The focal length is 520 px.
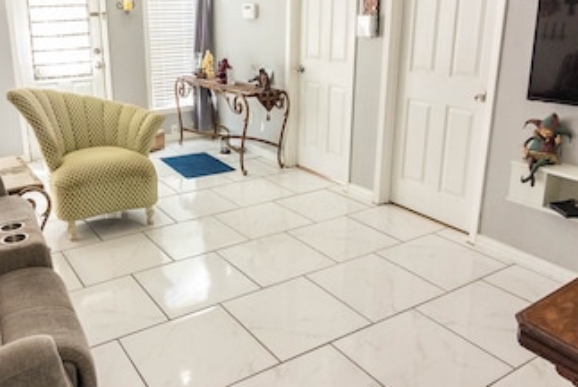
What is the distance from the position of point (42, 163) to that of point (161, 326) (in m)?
3.33

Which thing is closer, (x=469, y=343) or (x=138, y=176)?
(x=469, y=343)

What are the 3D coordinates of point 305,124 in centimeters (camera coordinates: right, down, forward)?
(13, -68, 503)

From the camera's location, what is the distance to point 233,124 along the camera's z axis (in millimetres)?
5989

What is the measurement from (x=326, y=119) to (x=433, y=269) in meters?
1.91

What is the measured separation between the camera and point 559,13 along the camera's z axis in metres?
2.79

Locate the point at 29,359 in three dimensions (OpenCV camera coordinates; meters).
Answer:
(-0.70, 0.44, 1.36)

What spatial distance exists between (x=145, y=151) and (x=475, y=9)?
2453 mm

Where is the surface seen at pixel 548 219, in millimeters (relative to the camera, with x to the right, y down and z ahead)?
(1468, 135, 3171)

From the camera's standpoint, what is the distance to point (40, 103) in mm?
3503

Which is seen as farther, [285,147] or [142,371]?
[285,147]

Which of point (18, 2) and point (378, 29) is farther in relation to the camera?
point (18, 2)

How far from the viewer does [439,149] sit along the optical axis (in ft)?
12.5

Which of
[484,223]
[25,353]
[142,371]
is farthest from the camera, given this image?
[484,223]

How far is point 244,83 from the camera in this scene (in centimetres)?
539

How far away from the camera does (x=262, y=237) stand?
12.0 ft

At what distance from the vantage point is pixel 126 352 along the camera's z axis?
2.40 metres

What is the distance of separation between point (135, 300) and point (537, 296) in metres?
2.20

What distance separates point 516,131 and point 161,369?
2.39 m

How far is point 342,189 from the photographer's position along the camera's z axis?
4616 millimetres

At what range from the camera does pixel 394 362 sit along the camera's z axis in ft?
7.99

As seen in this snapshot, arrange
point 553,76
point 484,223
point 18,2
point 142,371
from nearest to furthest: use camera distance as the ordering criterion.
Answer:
1. point 142,371
2. point 553,76
3. point 484,223
4. point 18,2

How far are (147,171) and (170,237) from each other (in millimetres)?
510
